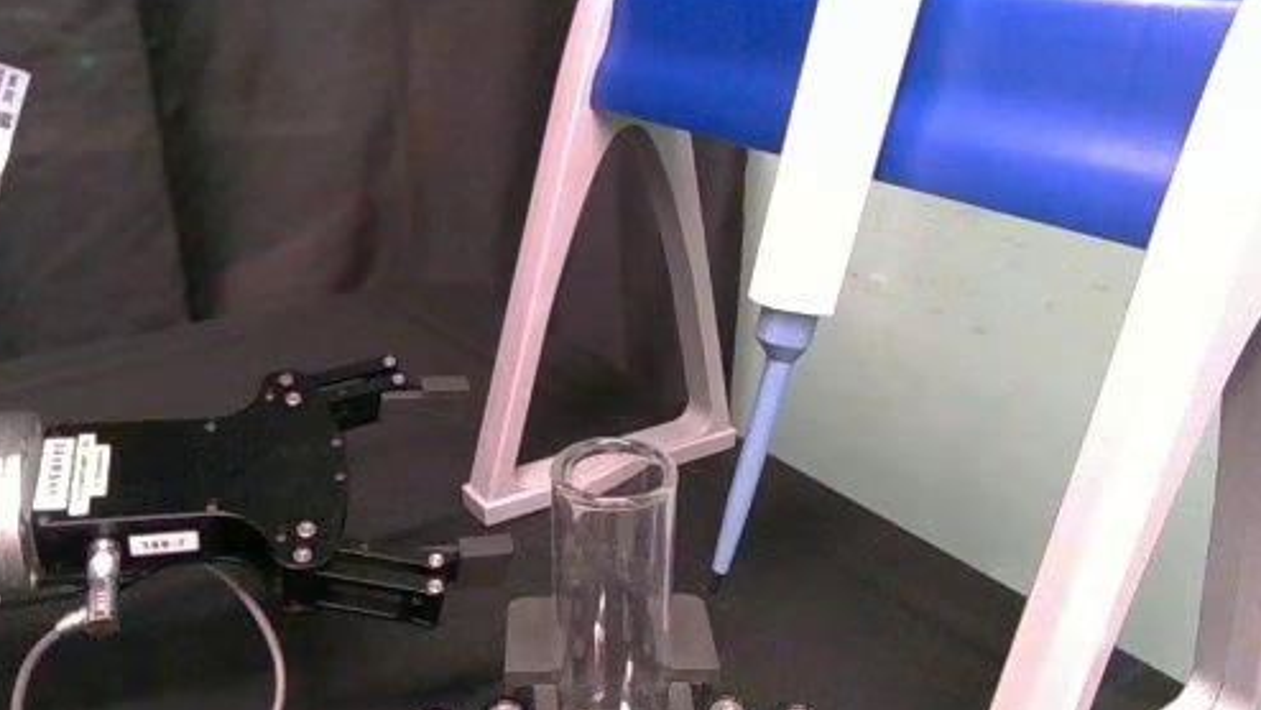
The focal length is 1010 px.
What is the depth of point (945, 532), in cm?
84.8
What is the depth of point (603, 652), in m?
0.146
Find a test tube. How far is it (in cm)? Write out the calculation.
Pixel: (613, 481)
Endpoints: (562, 637), (667, 637)
Size in the image = 667 − 562 = 105 px
Physical size ≈ 1.5 cm
Distance = focal length × physical size ÷ size in the image = 1010 × 1.5 ÷ 105 = 14.4 cm
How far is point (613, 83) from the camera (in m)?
0.450
